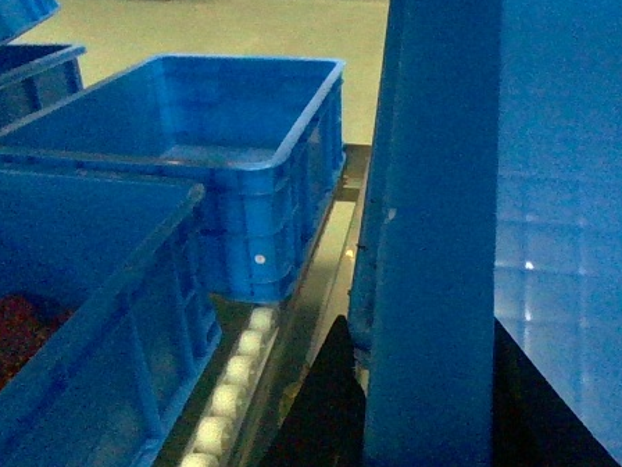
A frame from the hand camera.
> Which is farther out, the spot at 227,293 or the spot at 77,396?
spot at 227,293
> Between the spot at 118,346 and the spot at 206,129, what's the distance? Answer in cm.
63.1
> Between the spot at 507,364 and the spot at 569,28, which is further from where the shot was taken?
spot at 569,28
